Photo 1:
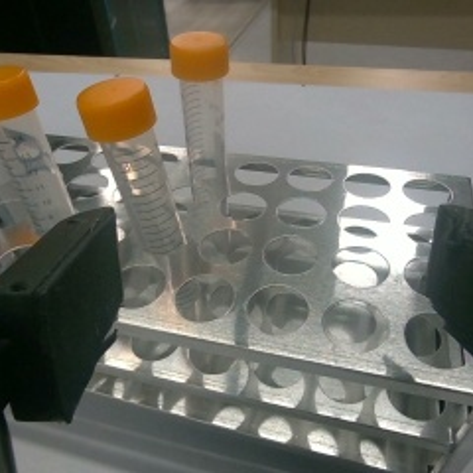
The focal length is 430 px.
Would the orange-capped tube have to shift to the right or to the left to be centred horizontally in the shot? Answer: right
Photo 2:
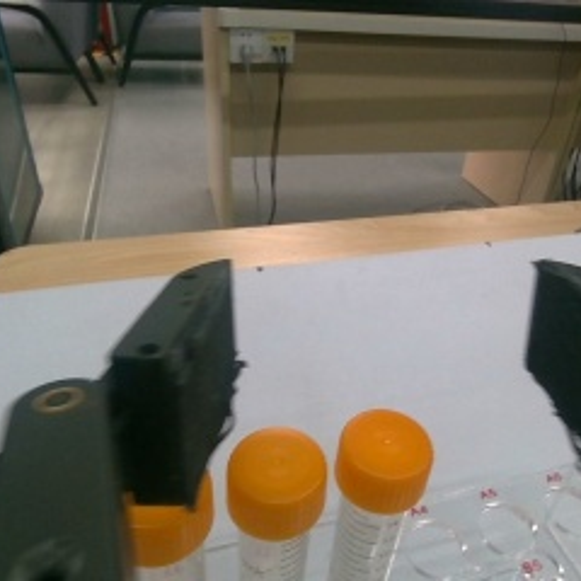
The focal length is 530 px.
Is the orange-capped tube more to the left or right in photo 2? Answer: right
